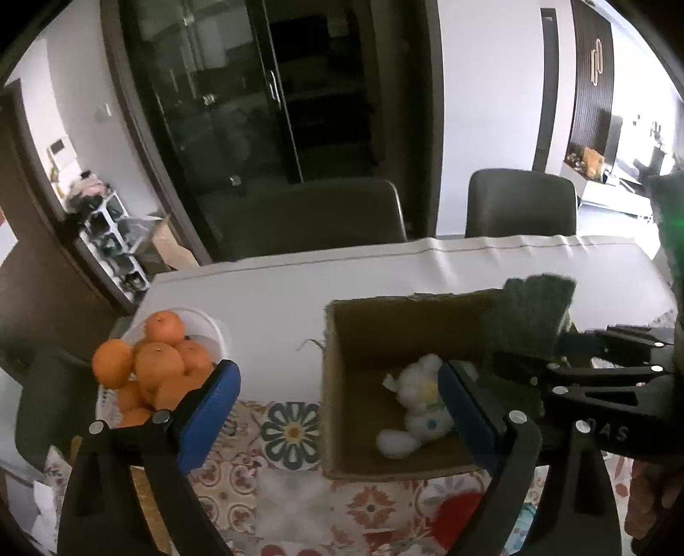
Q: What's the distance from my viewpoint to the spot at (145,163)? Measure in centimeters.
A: 103.0
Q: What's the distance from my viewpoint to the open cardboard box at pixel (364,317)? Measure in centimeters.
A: 24.1
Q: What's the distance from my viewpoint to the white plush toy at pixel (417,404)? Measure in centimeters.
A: 24.0
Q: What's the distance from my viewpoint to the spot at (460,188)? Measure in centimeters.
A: 124.5
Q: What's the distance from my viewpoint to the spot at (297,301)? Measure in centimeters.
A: 43.9
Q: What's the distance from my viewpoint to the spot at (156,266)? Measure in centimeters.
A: 136.4
